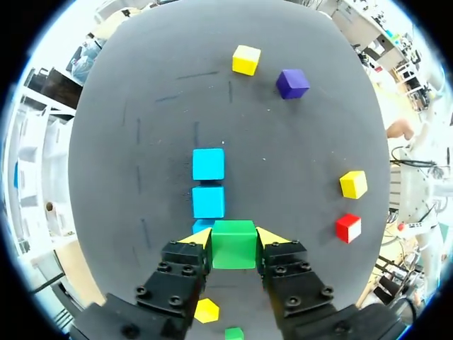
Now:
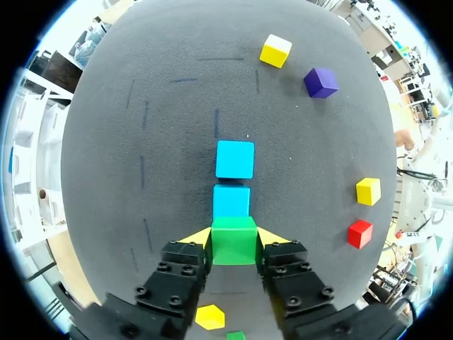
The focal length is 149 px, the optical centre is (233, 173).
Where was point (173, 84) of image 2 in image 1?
[158, 103]
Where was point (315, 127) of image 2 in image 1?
[289, 127]
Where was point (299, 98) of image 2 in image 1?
[272, 101]
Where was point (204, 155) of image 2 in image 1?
[187, 162]
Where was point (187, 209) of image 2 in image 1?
[176, 209]
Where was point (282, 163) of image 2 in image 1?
[257, 164]
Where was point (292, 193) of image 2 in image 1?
[270, 190]
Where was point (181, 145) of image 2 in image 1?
[168, 155]
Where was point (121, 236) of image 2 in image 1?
[123, 238]
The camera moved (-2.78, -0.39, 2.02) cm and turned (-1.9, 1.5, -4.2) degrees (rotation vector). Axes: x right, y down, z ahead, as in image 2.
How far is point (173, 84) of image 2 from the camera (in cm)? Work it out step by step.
Match in image 1: (158, 103)
Lens distortion: too large to triangulate
Depth ≈ 14.4 cm
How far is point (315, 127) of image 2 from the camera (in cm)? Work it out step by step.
Match in image 1: (289, 127)
Lens distortion: too large to triangulate
Depth ≈ 15.6 cm
